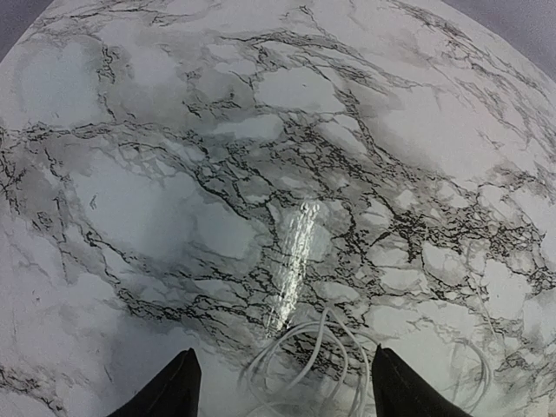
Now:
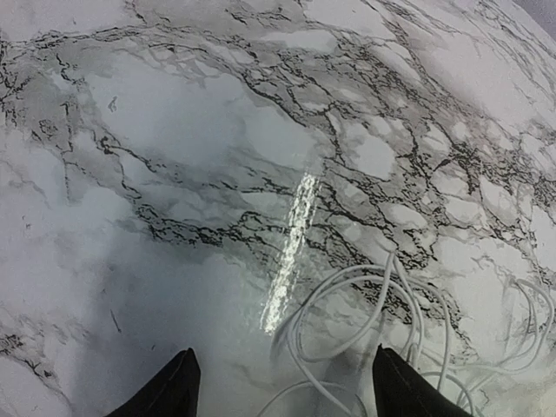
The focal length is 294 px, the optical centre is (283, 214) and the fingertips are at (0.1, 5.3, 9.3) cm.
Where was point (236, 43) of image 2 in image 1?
[191, 138]
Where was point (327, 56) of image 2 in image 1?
[272, 144]
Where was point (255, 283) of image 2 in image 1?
[207, 349]
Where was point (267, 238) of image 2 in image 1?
[215, 315]
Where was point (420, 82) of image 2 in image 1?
[365, 155]
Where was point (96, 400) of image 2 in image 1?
out of view
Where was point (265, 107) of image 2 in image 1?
[213, 203]
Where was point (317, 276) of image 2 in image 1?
[256, 344]
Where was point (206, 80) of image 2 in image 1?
[165, 179]
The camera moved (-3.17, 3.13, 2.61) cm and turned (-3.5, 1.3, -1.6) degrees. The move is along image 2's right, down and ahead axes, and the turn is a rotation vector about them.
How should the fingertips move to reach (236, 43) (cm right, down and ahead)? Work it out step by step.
Match in image 1: (191, 138)
Lens distortion: too large to triangulate
Depth ≈ 12.9 cm
Right of the camera ≈ -2.3 cm
Down from the camera ≈ -8.6 cm
Offset = (right, down, depth) - fingertips = (-2.3, -8.6, 12.9) - (0.1, 5.3, 9.3) = (-2.4, -13.9, 3.6) cm
Is that point where the fingertips would close? no
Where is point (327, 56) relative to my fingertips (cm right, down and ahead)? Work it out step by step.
Match in image 1: (272, 144)
Lens distortion: too large to triangulate
Depth ≈ 13.7 cm
Right of the camera ≈ 2.3 cm
Down from the camera ≈ -8.2 cm
Offset = (right, down, depth) - fingertips = (2.3, -8.2, 13.7) - (0.1, 5.3, 9.3) = (2.2, -13.5, 4.4) cm
Is that point where the fingertips would close? no
